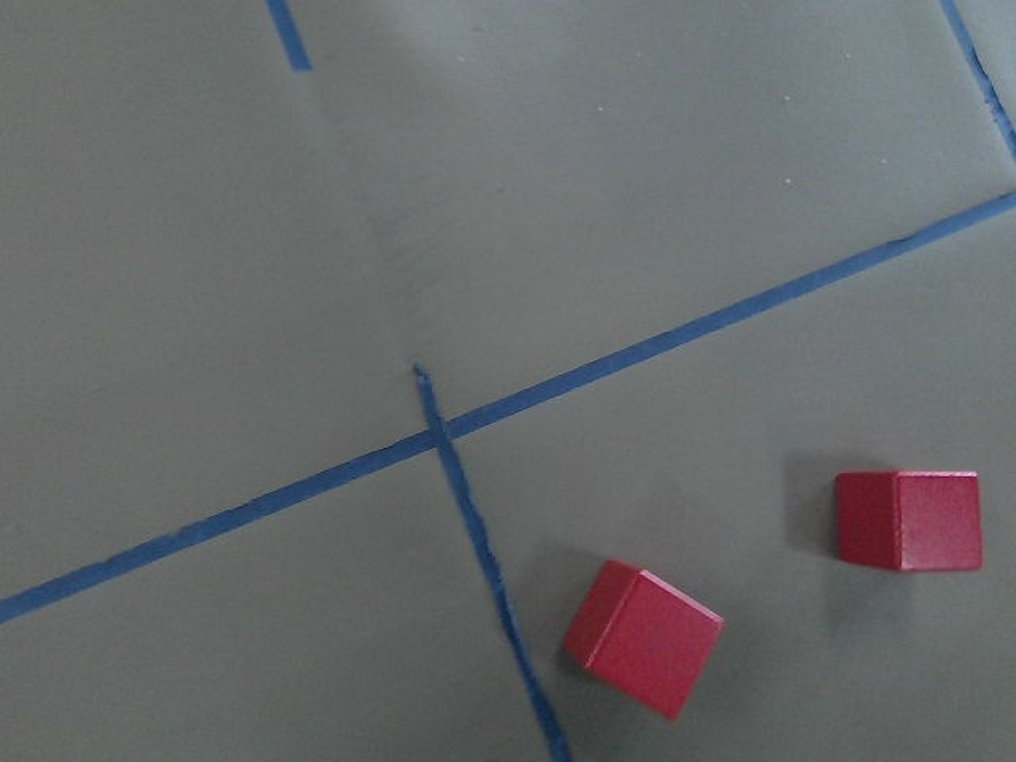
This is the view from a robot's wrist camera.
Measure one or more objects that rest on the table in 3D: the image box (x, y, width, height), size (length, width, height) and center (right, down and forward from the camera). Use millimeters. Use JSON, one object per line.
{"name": "red cube", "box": [564, 560, 160, 159], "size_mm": [58, 53, 38], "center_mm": [65, 125, 367]}
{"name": "red cube", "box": [837, 471, 146, 101], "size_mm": [57, 50, 43], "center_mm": [214, 75, 398]}

